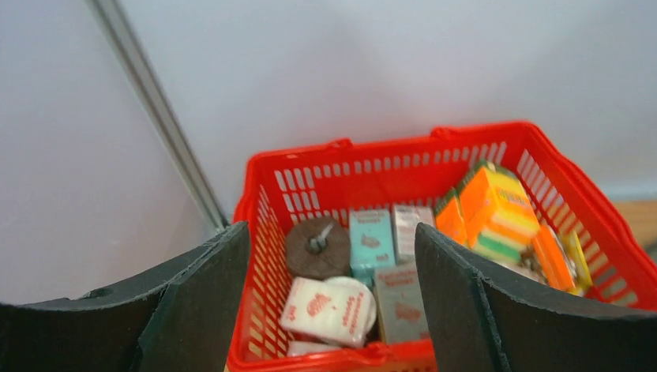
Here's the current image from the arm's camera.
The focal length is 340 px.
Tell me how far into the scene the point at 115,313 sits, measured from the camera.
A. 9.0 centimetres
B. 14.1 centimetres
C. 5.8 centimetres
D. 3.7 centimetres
C. 5.8 centimetres
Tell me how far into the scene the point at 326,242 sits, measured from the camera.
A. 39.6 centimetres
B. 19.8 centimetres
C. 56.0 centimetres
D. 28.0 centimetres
C. 56.0 centimetres
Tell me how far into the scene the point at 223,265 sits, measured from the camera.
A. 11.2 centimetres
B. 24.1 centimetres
A. 11.2 centimetres
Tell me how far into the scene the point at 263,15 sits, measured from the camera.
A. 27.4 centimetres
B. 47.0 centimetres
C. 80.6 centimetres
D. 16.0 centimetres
B. 47.0 centimetres
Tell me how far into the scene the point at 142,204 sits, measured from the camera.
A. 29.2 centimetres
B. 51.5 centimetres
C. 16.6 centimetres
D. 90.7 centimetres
B. 51.5 centimetres
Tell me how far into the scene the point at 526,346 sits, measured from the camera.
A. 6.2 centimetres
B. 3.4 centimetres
A. 6.2 centimetres
